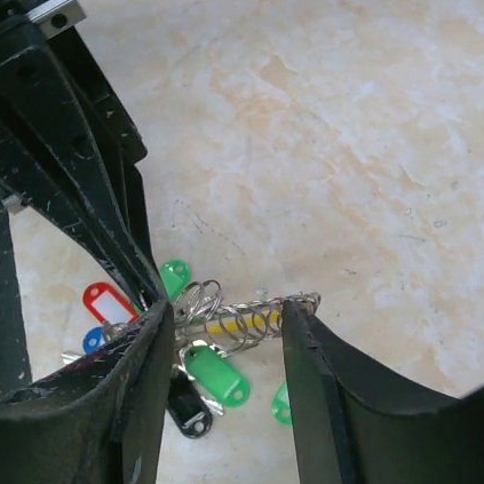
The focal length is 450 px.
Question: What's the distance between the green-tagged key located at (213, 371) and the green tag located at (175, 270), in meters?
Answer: About 0.076 m

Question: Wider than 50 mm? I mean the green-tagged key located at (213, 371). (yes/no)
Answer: No

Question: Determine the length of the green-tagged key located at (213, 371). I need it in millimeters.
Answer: About 48 mm

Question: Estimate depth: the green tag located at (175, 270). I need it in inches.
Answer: About 12.6 in

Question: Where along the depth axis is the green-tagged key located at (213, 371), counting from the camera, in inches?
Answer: About 11.4 in

